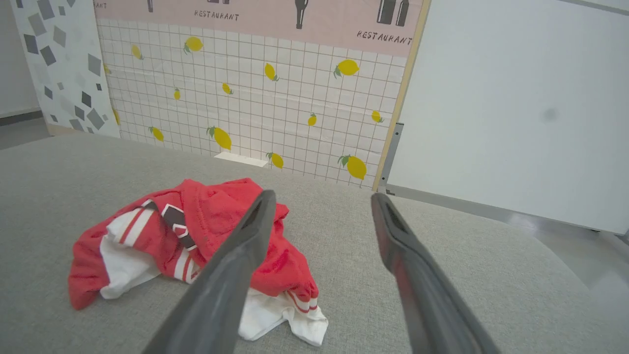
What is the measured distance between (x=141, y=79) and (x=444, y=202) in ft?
4.809

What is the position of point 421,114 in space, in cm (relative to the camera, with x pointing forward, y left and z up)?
(99.7, -44.1, 25.7)

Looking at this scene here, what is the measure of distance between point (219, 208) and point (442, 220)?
36.5cm

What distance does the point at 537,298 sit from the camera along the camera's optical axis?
11.42 inches

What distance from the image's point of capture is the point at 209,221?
23.4cm

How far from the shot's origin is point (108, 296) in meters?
0.205

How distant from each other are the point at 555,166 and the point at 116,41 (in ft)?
6.200

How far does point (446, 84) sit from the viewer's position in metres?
0.931

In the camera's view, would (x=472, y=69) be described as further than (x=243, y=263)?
Yes

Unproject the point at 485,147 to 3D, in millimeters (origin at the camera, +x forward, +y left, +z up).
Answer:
(994, -708, 122)

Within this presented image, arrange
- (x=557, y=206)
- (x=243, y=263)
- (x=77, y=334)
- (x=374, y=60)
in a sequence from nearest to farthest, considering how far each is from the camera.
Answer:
(x=243, y=263) < (x=77, y=334) < (x=374, y=60) < (x=557, y=206)

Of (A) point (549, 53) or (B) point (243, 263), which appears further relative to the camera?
(A) point (549, 53)

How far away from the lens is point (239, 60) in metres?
0.899

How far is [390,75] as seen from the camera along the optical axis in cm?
81.3

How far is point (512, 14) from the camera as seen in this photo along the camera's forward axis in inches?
31.12

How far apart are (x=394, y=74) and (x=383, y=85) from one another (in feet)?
0.159

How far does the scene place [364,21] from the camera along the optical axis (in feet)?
2.518
